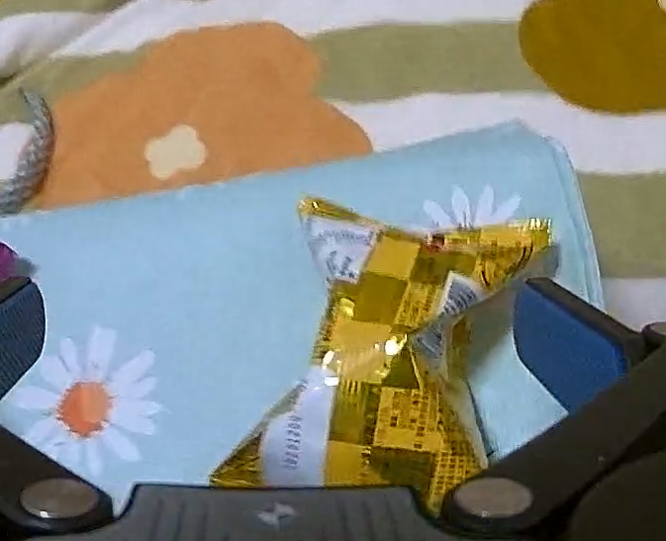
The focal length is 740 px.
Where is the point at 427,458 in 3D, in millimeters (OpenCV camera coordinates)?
(26, 53, 199)

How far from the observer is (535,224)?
0.240 metres

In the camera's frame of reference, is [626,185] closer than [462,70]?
Yes

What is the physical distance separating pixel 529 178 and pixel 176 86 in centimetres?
37.4

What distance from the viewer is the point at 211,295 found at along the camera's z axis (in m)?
0.277

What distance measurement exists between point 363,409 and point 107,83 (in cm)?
47.2

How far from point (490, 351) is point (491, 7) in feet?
1.268

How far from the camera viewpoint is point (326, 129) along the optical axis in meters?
0.531

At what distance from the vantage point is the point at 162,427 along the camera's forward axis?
0.257 metres

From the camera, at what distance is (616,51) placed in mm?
505

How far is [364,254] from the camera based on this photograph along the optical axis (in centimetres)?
22.2

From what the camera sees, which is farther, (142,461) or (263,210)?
(263,210)

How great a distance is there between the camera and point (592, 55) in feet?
1.669

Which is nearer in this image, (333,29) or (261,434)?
(261,434)

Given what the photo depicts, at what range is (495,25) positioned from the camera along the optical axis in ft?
1.768

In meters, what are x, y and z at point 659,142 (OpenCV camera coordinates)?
(0.226, -0.079, 0.468)

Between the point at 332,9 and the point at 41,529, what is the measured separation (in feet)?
1.884

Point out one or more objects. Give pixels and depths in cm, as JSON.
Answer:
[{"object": "light blue daisy cloth", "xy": [164, 272], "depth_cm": 28.5}, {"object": "gold-yellow snack packet", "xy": [390, 341], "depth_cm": 20.3}]
